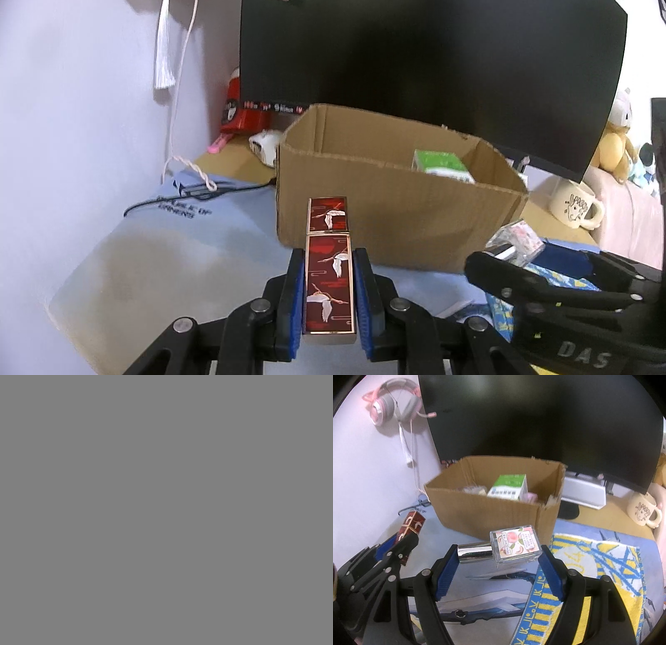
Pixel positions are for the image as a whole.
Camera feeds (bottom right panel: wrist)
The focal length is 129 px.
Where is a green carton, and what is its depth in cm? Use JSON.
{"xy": [509, 487], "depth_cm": 18.3}
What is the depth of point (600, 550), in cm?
18.1
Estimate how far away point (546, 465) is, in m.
0.239
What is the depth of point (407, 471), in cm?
35.2
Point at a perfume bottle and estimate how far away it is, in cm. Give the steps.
Pixel: (516, 545)
Opposite edges: (491, 550), (538, 539)
Size in the image = √((538 − 491)² + (550 − 539)²) = 48 px
Actual size ≈ 4.2 cm
Depth = focal length × actual size ÷ size in the image = 129 × 4.2 ÷ 48 = 11.3 cm
